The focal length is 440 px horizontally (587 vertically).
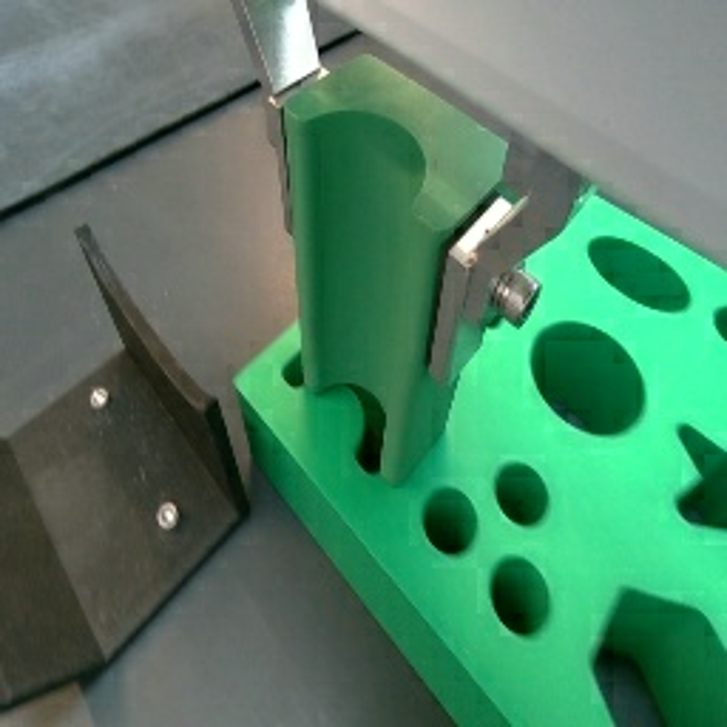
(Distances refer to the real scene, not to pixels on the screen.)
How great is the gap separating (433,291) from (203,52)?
40.4cm

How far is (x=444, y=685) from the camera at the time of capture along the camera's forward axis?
0.170 m

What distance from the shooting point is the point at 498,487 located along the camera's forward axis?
192 millimetres

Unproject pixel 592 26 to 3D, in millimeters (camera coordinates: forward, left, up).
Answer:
(63, -34, 37)

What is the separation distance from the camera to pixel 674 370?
210 mm

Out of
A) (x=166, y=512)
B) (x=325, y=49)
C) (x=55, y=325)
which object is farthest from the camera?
(x=325, y=49)

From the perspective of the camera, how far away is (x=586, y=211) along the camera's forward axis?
271 millimetres

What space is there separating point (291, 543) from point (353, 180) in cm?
14.0

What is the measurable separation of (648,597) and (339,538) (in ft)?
0.388

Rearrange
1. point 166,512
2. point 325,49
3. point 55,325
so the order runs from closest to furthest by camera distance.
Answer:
point 166,512, point 55,325, point 325,49

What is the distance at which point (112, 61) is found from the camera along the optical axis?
383 millimetres

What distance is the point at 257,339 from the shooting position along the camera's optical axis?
0.285 metres

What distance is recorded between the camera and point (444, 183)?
11.3 centimetres

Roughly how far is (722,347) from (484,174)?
0.183m

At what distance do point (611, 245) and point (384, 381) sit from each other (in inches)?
7.01

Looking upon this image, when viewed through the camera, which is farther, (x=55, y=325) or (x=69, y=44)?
(x=69, y=44)

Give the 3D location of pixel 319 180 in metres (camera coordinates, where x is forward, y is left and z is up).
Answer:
(0.140, 0.011, 0.044)

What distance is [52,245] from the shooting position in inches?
12.99

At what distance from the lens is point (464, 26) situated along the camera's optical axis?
0.076 metres

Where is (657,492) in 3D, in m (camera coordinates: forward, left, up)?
(0.179, -0.123, -0.040)

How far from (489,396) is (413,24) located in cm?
14.2

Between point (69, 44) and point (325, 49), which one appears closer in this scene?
point (69, 44)
